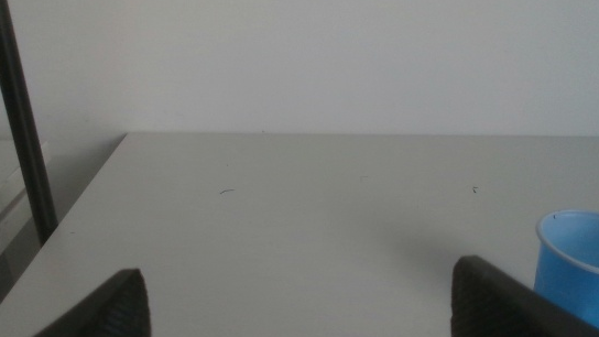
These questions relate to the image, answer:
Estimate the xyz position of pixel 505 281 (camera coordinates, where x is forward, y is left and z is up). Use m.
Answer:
(0.100, -0.041, -0.023)

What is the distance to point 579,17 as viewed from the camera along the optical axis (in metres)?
0.584

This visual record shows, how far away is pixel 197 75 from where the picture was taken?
2.002ft

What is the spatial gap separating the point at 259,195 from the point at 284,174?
0.053 metres

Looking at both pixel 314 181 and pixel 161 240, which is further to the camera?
pixel 314 181

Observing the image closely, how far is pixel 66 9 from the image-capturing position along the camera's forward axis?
1.881ft

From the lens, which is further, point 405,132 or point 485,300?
point 405,132

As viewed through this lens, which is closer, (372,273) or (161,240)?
(372,273)

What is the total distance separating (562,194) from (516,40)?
0.636 feet

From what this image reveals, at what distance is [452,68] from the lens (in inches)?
24.02

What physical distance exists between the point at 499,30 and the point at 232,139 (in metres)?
0.345

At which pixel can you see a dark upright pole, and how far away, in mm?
[17,104], 399 mm

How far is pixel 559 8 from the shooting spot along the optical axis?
22.83 inches

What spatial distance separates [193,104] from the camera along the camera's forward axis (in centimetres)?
62.7

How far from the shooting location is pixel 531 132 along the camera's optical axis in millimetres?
653

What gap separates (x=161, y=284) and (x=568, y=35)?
0.533 m

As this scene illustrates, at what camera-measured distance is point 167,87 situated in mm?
617

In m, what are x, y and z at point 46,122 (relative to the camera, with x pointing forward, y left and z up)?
(0.637, 0.323, 0.058)
